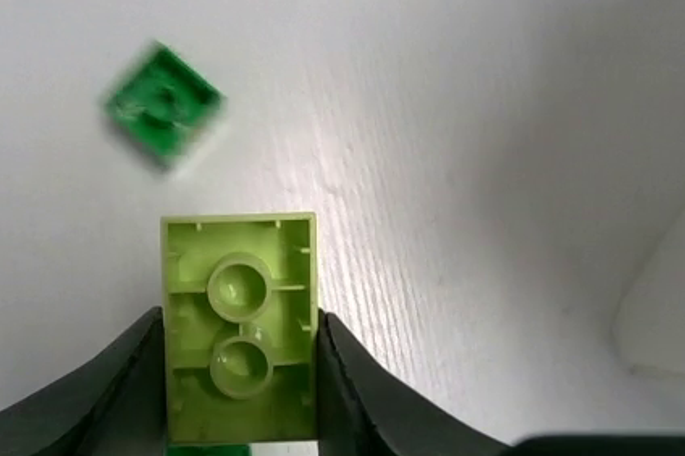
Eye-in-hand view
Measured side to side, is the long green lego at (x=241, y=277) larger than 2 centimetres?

yes

